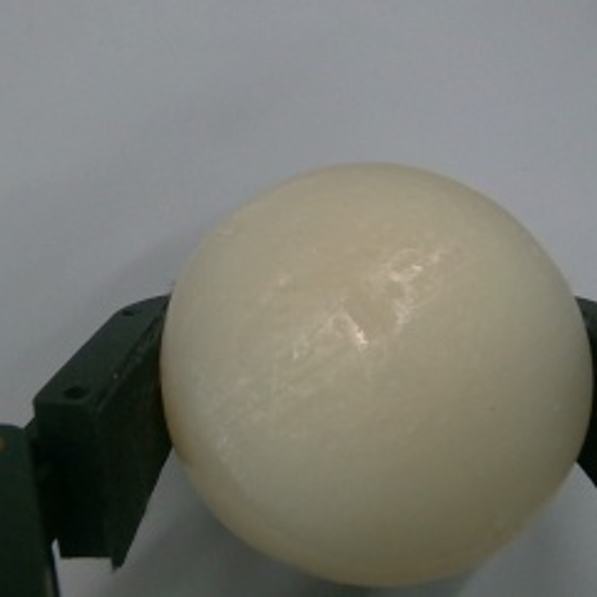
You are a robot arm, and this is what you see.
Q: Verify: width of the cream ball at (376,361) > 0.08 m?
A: No.
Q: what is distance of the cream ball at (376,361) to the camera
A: The distance between the lens and the cream ball at (376,361) is 2.7 in.
